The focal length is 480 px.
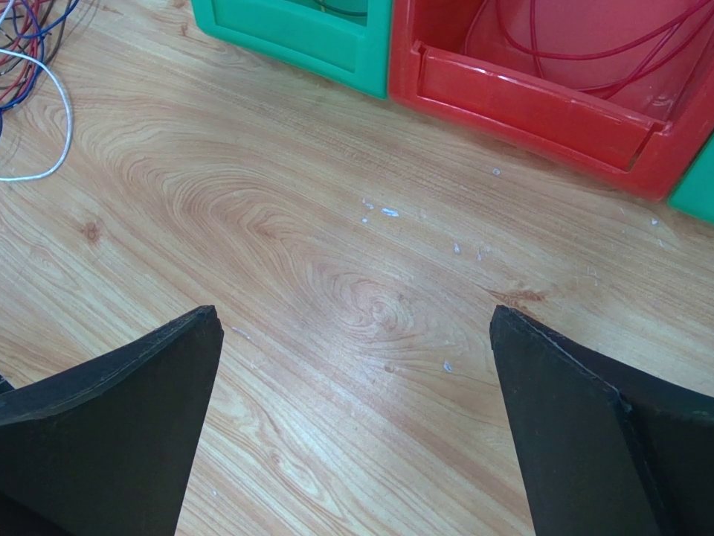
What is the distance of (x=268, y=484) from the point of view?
9.55 inches

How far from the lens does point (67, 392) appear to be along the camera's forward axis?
83mm

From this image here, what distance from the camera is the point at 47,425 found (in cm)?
6.8

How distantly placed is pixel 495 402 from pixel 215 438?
0.148m

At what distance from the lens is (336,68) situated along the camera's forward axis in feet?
0.732

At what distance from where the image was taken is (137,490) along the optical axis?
0.095 m

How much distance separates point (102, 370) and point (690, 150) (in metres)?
0.183

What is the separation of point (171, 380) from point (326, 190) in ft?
0.520

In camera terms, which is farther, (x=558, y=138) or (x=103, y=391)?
(x=558, y=138)

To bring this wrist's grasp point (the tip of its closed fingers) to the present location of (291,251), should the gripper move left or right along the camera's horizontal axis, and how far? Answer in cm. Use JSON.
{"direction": "left", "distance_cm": 3.4}

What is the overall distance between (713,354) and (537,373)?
12.4 centimetres

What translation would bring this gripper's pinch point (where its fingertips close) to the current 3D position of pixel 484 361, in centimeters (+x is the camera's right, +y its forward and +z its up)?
(5.8, 6.6, -2.5)

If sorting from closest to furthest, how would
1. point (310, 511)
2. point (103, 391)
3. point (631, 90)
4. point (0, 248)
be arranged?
point (103, 391), point (631, 90), point (310, 511), point (0, 248)

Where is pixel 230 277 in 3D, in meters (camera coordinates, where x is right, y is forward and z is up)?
(-0.070, 0.266, -0.005)

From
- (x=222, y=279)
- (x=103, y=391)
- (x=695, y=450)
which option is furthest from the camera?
(x=222, y=279)

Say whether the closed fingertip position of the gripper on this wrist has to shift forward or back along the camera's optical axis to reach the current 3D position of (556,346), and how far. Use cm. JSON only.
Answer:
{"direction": "back", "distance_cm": 4.3}

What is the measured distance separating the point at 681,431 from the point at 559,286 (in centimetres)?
15.5

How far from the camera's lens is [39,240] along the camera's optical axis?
321 mm

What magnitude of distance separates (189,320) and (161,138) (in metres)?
0.206

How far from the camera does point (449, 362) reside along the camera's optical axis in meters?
0.221

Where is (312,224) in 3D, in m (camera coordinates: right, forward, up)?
(-0.024, 0.253, 0.023)

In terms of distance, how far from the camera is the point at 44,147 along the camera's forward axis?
33.1 cm

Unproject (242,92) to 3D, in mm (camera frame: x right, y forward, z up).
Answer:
(-67, 280, 103)

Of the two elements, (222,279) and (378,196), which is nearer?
(378,196)

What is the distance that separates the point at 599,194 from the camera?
0.684ft

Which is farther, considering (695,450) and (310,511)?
(310,511)

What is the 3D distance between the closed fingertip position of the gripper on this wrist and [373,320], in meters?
0.086
